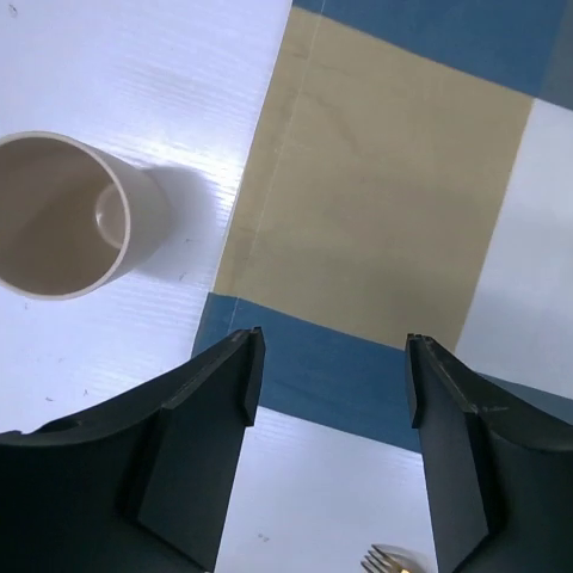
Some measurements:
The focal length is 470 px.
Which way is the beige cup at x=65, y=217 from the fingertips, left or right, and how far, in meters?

Left by 0.171 m.

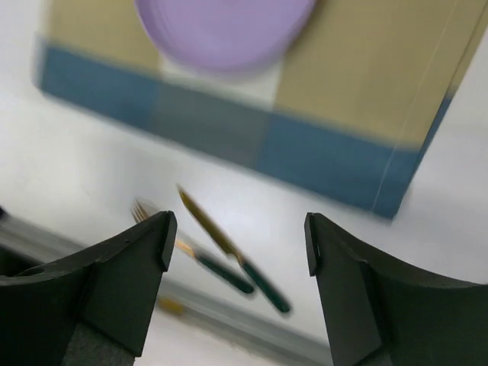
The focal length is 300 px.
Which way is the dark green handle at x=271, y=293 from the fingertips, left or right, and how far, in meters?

Right by 0.030 m.

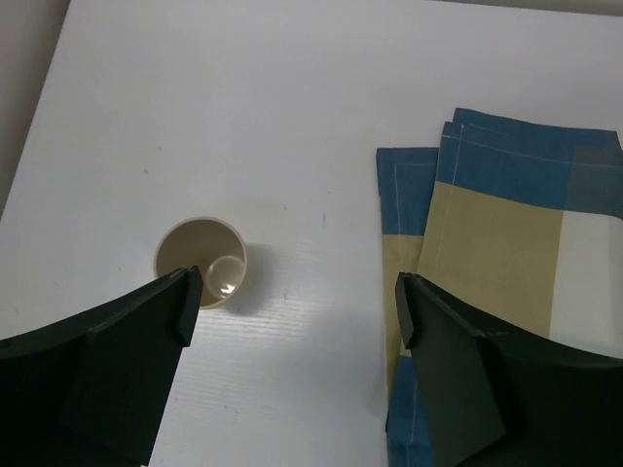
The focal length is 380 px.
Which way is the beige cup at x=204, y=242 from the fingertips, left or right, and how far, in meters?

Left by 0.100 m.

